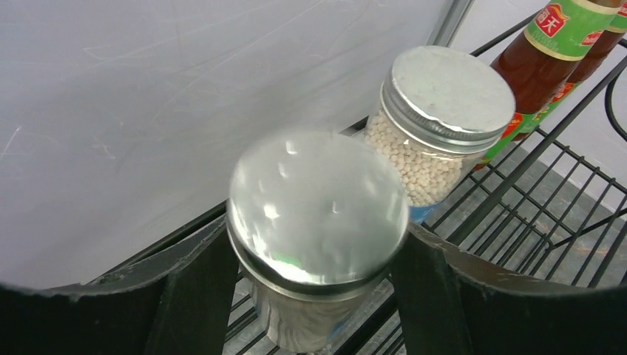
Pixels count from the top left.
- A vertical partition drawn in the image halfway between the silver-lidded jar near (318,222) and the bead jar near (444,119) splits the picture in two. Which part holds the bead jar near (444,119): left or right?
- Right.
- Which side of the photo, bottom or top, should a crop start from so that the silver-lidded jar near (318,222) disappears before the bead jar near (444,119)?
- Bottom.
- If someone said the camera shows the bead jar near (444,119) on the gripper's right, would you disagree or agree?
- Agree.
